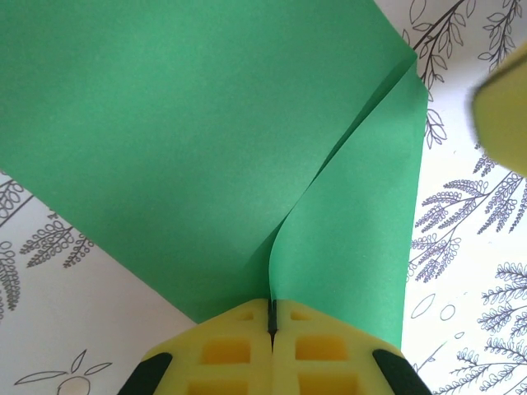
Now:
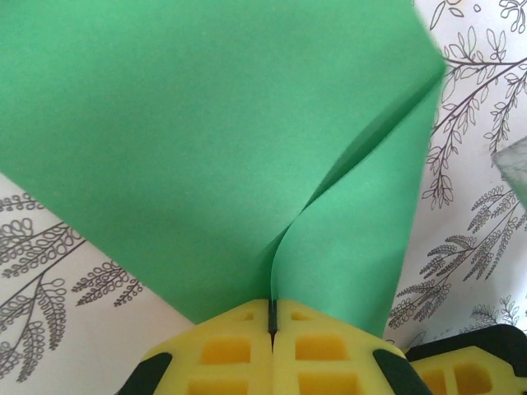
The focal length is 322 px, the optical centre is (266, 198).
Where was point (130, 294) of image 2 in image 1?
[78, 255]
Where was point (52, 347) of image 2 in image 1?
[11, 308]
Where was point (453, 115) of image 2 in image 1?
[429, 37]
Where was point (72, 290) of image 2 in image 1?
[20, 252]
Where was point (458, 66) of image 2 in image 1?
out of view
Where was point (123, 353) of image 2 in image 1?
[82, 314]
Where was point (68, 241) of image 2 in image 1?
[8, 205]
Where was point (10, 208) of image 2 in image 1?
out of view
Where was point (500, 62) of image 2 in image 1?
out of view
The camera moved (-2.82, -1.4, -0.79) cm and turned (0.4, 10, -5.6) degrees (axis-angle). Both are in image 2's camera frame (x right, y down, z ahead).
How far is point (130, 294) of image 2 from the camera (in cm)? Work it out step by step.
In image 1: (78, 255)
Lens distortion: small
With the camera's turn undone = (78, 255) rotated by (-0.4, -10, 5.6) degrees = (-13, 241)
Parallax in x = -13 − 130 = -143 px
Pixels from centre = -13 − 266 = -279 px
Depth = (focal length × move right − pixels from centre × move ahead) ÷ parallax = (322 × (-2.82) − (-279) × (-0.79)) ÷ (-143) = (-908.04 − 220.41) ÷ (-143) = -1128.45 ÷ (-143) = 7.9 cm
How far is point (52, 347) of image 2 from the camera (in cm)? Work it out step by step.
In image 1: (11, 308)
Lens distortion: small
With the camera's turn undone = (11, 308) rotated by (-0.4, -10, 5.6) degrees = (-110, 298)
Parallax in x = -110 − 52 = -162 px
Pixels from centre = -110 − 266 = -376 px
Depth = (focal length × move right − pixels from centre × move ahead) ÷ parallax = (322 × (-2.82) − (-376) × (-0.79)) ÷ (-162) = (-908.04 − 297.04) ÷ (-162) = -1205.08 ÷ (-162) = 7.4 cm
